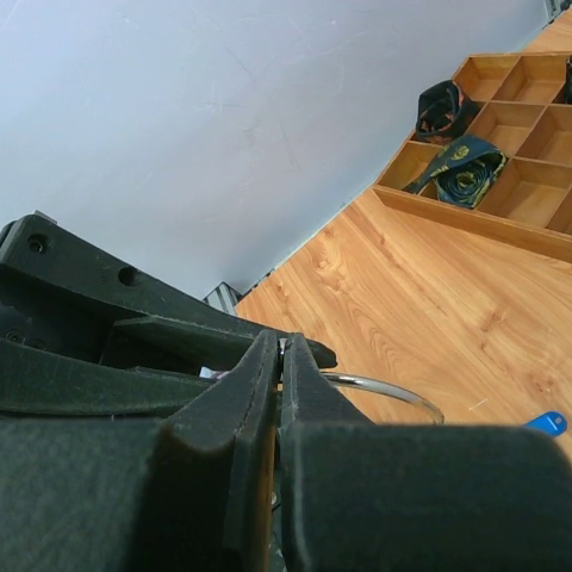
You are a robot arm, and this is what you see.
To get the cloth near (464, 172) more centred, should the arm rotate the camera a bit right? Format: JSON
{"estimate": "yes"}
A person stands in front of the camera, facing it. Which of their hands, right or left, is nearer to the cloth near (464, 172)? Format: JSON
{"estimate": "left"}
